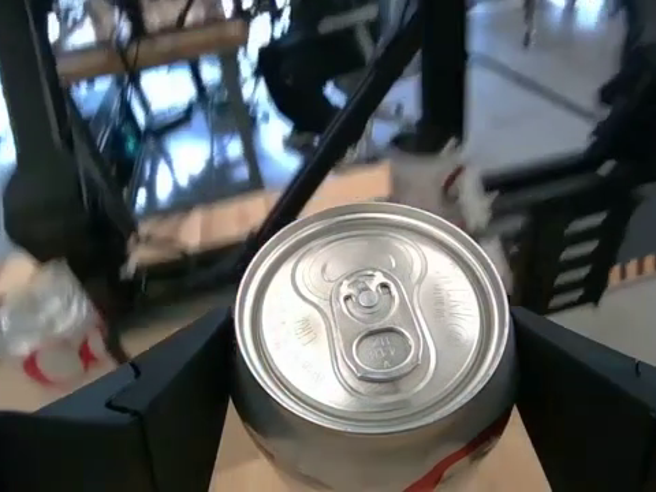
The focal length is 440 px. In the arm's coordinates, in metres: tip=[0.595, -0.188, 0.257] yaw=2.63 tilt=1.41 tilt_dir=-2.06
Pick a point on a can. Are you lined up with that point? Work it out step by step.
Can: pixel (373, 328)
Going straight down, the gripper lands at: (369, 328)
Offset right in the picture ≈ 0.000 m
Offset up in the picture ≈ -0.019 m
Picture right, in the arm's axes = (cos(yaw), sin(yaw)) = (cos(2.63), sin(2.63)) = (-0.872, 0.490)
Picture up, in the arm's axes = (-sin(yaw), cos(yaw)) = (-0.490, -0.872)
Move = offset right · picture right + offset up · picture up = 0.000 · (-0.872, 0.490) + (-0.019) · (-0.490, -0.872) = (0.009, 0.017) m
New position = tip + move = (0.595, -0.188) + (0.009, 0.017) = (0.604, -0.171) m
Distance to move = √(0.009² + 0.017²) = 0.019 m
Lined up (within 0.02 m)? 0.019 < 0.02, so yes
